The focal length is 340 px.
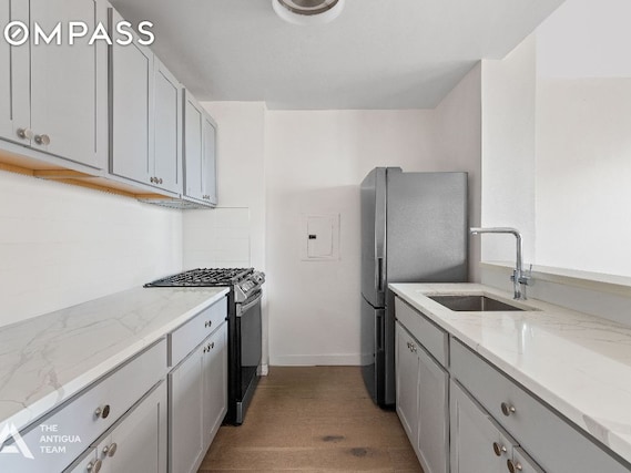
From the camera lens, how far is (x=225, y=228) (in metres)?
3.12

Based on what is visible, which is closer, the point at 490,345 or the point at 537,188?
the point at 490,345

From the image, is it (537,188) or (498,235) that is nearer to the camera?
(498,235)

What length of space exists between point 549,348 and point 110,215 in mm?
2206

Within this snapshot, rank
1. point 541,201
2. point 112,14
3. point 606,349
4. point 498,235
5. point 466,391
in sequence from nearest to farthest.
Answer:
point 606,349 → point 466,391 → point 112,14 → point 498,235 → point 541,201

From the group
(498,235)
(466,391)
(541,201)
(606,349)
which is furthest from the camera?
(541,201)

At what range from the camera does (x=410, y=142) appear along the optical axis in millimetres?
3348

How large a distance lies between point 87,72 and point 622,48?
356 centimetres

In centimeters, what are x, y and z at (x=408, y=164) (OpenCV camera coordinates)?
(90, -70, 334)

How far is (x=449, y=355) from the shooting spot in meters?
1.43

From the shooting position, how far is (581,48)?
8.65 feet

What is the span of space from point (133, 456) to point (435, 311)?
1.29 meters

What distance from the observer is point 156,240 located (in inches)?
103

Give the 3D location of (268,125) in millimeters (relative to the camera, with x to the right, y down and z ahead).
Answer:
(-455, -1080, 3341)

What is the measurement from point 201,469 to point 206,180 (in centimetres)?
198

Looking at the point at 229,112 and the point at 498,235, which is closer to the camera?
the point at 498,235

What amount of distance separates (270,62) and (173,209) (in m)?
1.46

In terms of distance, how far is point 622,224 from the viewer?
2908 millimetres

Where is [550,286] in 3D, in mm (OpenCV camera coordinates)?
(1192, 253, 1763)

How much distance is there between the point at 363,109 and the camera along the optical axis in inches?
131

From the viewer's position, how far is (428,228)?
98.8 inches

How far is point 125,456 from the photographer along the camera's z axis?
109 cm

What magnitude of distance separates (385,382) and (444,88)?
2407mm
